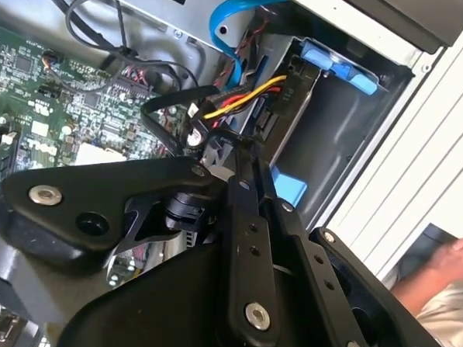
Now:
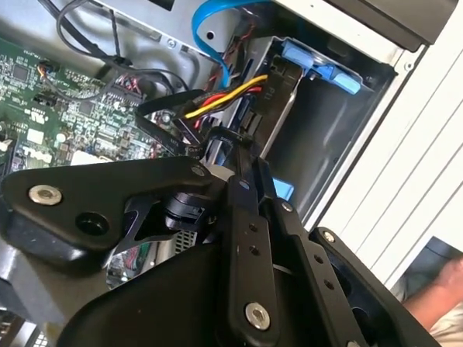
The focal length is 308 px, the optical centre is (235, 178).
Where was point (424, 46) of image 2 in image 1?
[442, 48]
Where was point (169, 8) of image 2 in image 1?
[182, 2]
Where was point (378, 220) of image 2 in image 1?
[378, 208]
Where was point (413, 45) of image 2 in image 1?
[432, 47]
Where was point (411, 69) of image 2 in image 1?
[428, 71]
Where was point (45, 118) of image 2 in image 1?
[49, 110]
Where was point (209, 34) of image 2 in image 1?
[222, 29]
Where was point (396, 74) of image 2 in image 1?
[413, 75]
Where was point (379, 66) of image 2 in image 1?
[396, 67]
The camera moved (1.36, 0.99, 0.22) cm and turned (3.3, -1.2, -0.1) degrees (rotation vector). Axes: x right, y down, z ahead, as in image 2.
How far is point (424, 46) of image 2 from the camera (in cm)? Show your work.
In image 1: (442, 48)
Lens distortion: small
Corrected for the turn = (442, 48) rotated by (-3.3, 1.2, 0.1) degrees = (447, 67)
Shift in x = 447 - 424 = 23 px
Pixels from centre = 447 - 235 = 212 px
Depth = (focal length * move right - pixels from centre * move ahead) / shift = (308 * 1.36 - 212 * 0.22) / 23 = (418.88 - 46.64) / 23 = 372.24 / 23 = 16.2 cm
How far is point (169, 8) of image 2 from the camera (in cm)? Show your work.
In image 1: (182, 2)
Lens distortion: small
Corrected for the turn = (182, 2) rotated by (-3.3, 1.2, 0.1) degrees = (190, 25)
Shift in x = 190 - 169 = 21 px
Pixels from centre = 190 - 235 = -45 px
Depth = (focal length * move right - pixels from centre * move ahead) / shift = (308 * 1.36 - (-45) * 0.22) / 21 = (418.88 - (-9.9)) / 21 = 428.78 / 21 = 20.4 cm
